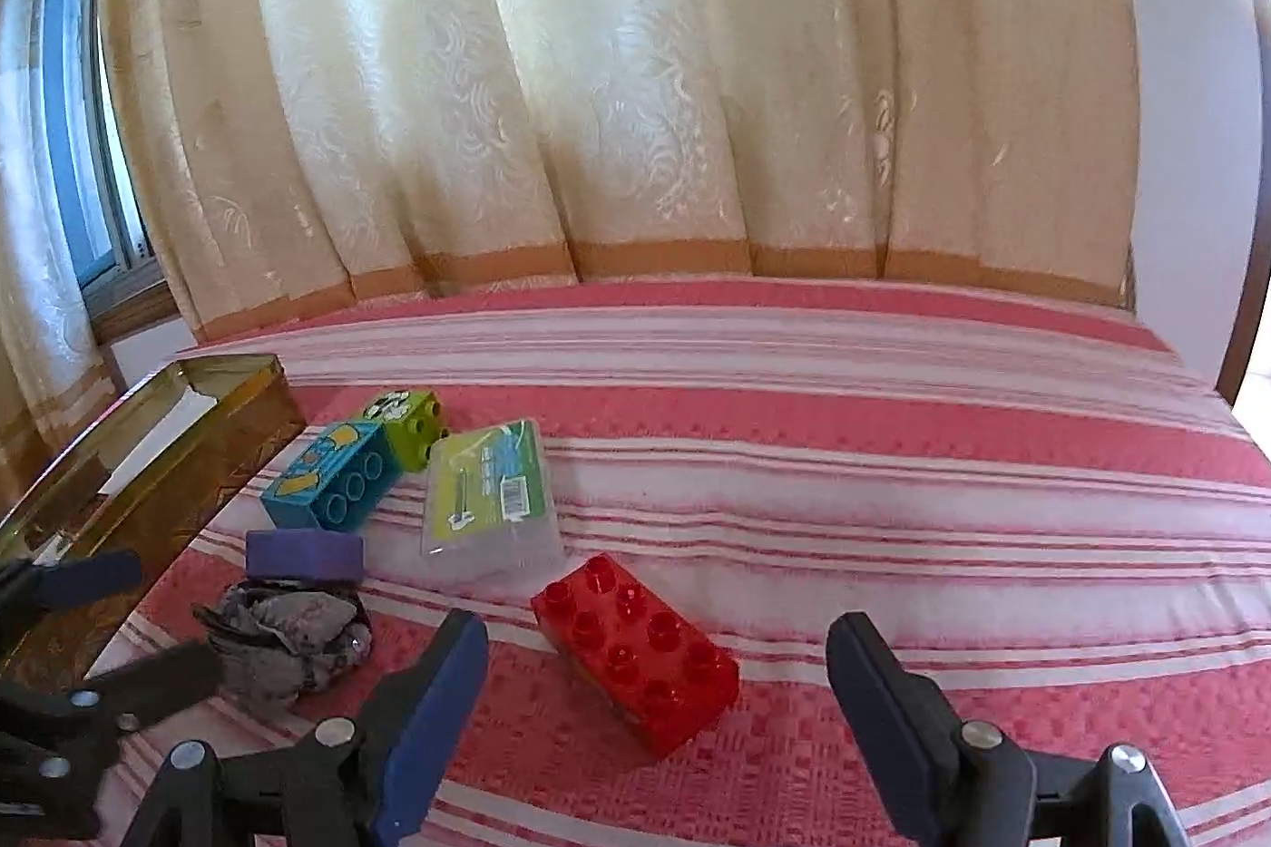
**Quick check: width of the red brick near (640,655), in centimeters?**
3.2 centimeters

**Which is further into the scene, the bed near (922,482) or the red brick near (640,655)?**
The bed

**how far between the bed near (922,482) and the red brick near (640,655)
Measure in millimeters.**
148 millimeters

